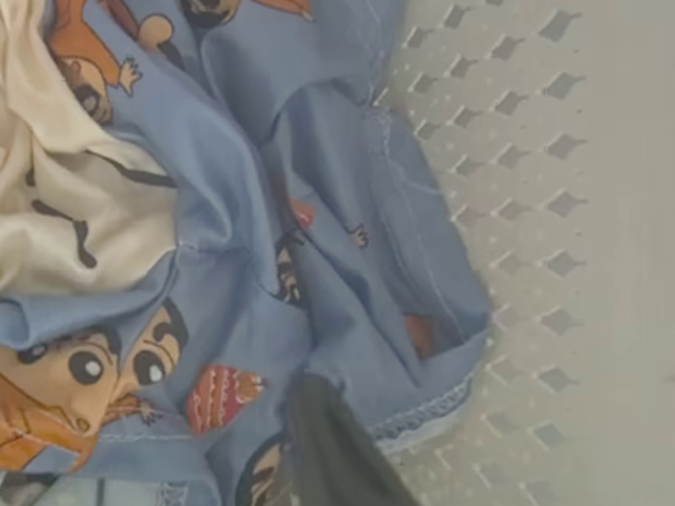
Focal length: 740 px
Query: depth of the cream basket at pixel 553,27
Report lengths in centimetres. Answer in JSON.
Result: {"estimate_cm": 16.3}
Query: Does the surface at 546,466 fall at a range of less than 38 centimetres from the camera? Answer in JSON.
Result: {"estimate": true}
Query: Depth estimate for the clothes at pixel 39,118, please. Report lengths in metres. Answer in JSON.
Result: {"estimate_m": 0.146}
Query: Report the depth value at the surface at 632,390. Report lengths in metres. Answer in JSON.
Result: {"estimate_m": 0.151}
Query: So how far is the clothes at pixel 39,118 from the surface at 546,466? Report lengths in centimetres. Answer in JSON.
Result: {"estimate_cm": 12.5}
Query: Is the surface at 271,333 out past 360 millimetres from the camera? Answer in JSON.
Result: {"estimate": false}
